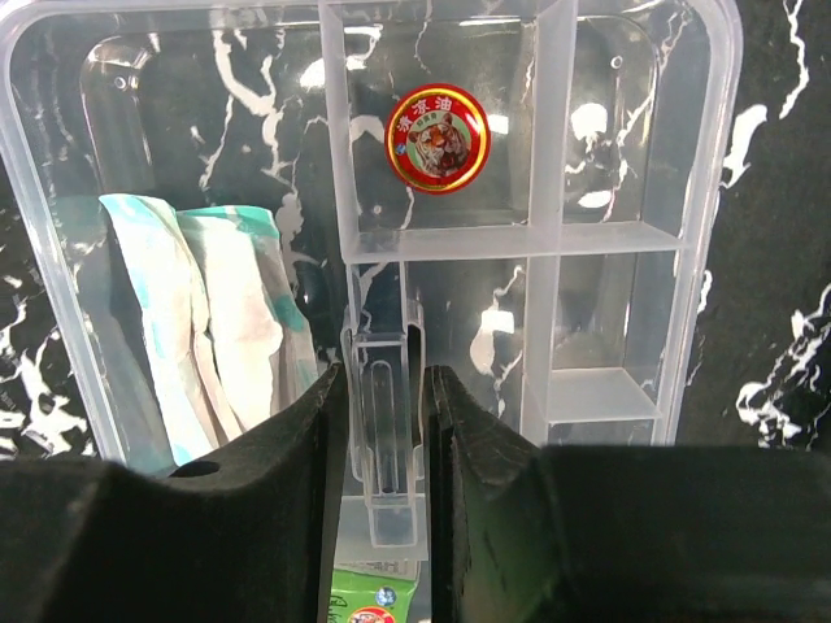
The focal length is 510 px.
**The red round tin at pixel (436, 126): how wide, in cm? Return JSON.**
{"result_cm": 2.8}

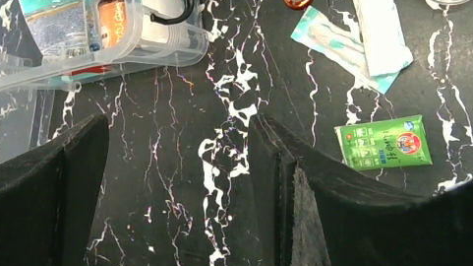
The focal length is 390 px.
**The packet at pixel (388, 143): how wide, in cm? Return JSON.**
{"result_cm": 3.2}

